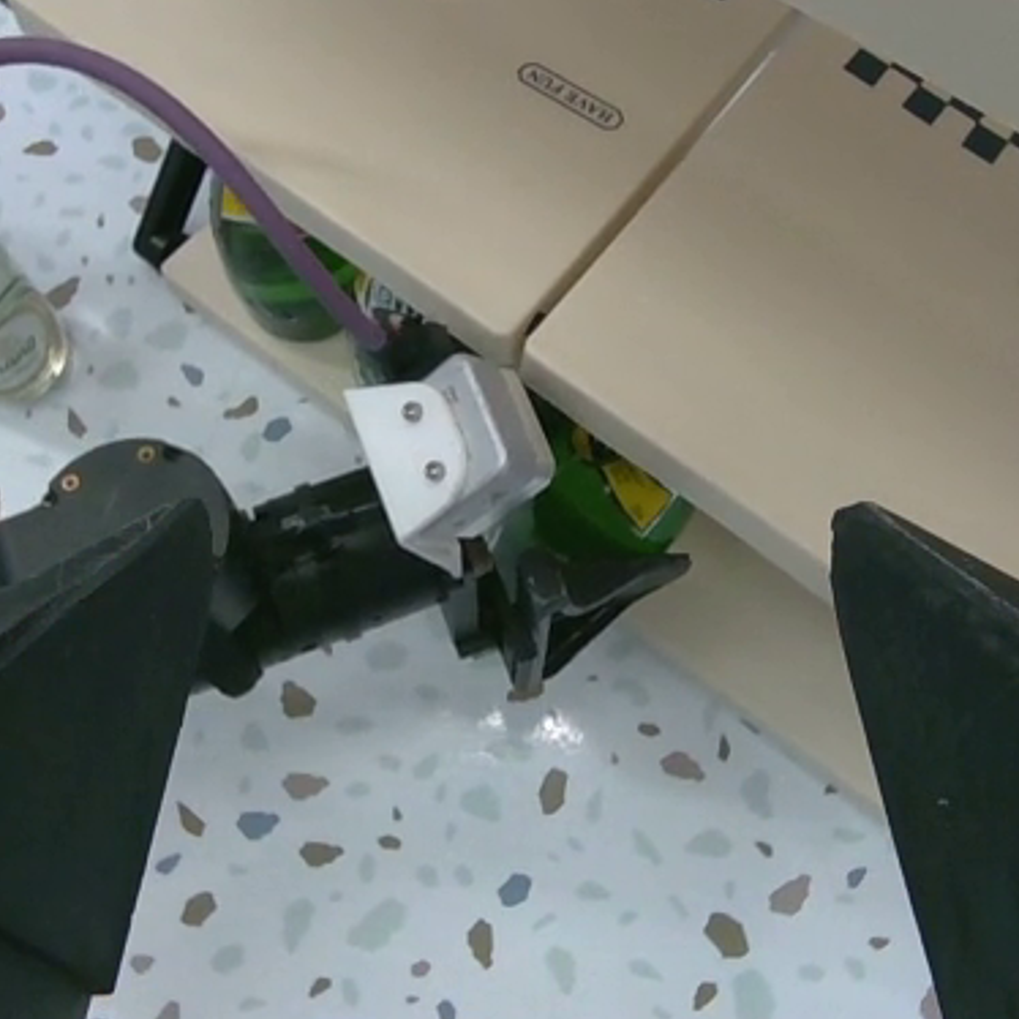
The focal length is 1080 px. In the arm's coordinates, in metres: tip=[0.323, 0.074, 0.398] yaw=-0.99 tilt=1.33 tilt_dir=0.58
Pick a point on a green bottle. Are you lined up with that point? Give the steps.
Green bottle: pixel (284, 309)
Where the gripper would land if lowered vertically: (512, 795)
Error right in the image ≈ -0.113 m
Error up in the image ≈ 0.216 m
Image right, in the arm's axes = (cos(yaw), sin(yaw)) = (cos(-0.99), sin(-0.99)) = (0.549, -0.836)
Image up, in the arm's axes = (-sin(yaw), cos(yaw)) = (0.836, 0.549)
Move = error right * image right + error up * image up = -0.113 * (0.549, -0.836) + 0.216 * (0.836, 0.549) = (0.119, 0.213) m
New position = tip + move = (0.323, 0.074) + (0.119, 0.213) = (0.442, 0.287) m
Length of the move = sqrt(0.119^2 + 0.213^2) = 0.244 m
Lined up (within 0.02 m)? 0.244 >= 0.02, so no
